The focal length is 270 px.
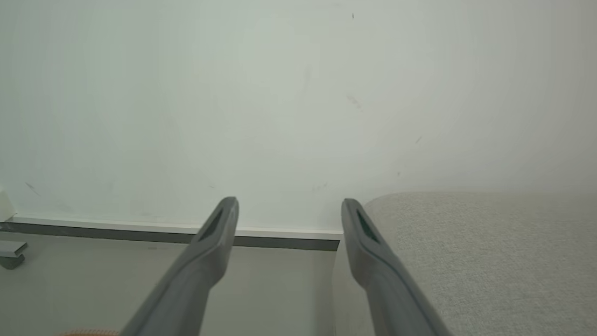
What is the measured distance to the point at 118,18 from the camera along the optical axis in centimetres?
54.3

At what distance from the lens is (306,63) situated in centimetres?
56.8

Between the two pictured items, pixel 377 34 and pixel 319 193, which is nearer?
pixel 377 34

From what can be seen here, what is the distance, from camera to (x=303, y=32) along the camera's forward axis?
544 millimetres

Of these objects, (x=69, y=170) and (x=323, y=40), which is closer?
(x=323, y=40)

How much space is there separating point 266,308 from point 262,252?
0.19 metres

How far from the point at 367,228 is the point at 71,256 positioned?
37.99 inches

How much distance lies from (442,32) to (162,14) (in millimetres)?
560

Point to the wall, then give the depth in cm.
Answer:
[273, 82], 58.6 cm

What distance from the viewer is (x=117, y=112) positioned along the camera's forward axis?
62.7 cm

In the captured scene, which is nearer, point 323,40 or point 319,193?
point 323,40

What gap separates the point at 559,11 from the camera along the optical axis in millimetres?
502

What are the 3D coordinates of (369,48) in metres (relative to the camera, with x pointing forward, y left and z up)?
(0.551, -0.143, 0.241)

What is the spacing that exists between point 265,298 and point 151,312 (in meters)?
0.63

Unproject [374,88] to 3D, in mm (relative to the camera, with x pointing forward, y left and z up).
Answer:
(582, -162, 172)

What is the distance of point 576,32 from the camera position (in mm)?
514

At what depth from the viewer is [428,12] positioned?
0.52 metres

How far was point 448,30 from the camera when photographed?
53.0 cm
